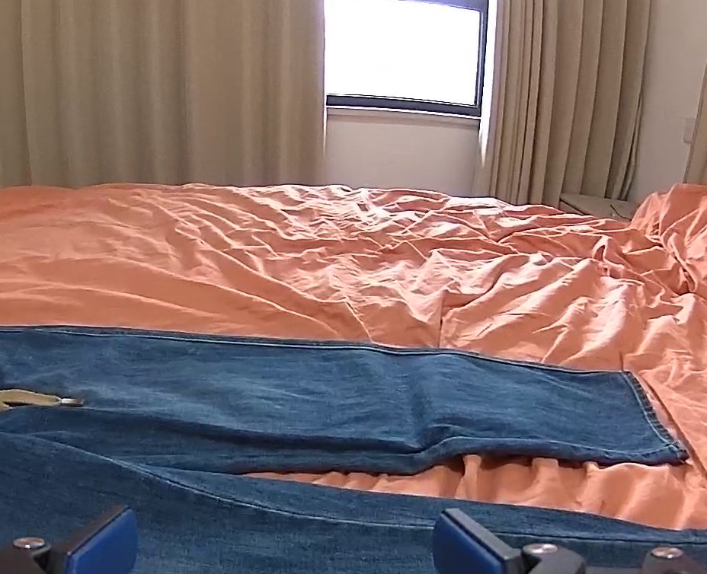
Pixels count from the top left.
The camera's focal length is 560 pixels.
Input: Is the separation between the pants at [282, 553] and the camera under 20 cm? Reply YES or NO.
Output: NO
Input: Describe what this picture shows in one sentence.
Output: A pair of blue jeans is laid out on a bed with rumpled orange bedding, with a window and curtains behind and the gripper's blue-tipped fingers at the bottom edge.
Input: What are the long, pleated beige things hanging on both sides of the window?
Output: Curtains
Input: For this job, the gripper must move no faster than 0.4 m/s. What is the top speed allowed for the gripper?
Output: The gripper may move at up to 0.4 m/s.
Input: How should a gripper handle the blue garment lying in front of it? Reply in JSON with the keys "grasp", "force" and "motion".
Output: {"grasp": "pinch the fabric at the hem or along an edge", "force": "firm enough that the cloth does not slip", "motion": "lift slowly and avoid dragging the bedding along"}
